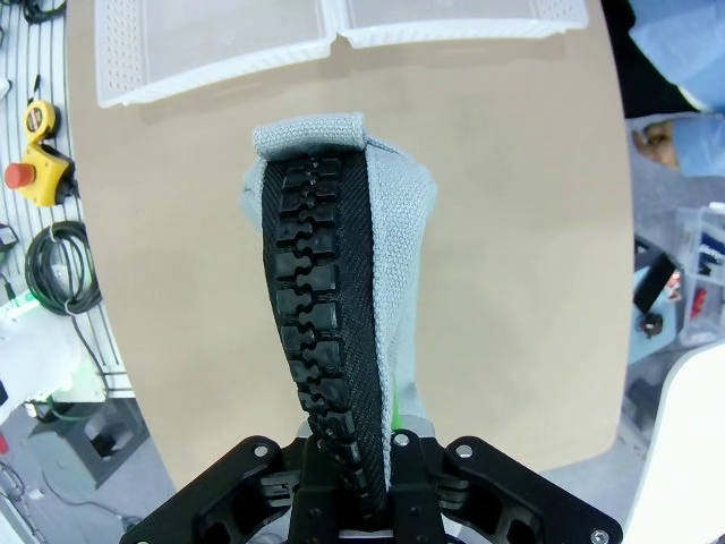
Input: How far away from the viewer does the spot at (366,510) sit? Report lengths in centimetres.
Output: 8.2 cm.
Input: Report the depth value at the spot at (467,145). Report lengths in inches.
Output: 14.3 in.
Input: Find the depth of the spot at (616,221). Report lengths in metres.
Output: 0.377 m.
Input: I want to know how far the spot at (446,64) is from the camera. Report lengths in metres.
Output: 0.343 m.
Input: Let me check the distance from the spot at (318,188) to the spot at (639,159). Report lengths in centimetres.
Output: 157.4 cm.
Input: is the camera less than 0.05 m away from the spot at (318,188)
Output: No.
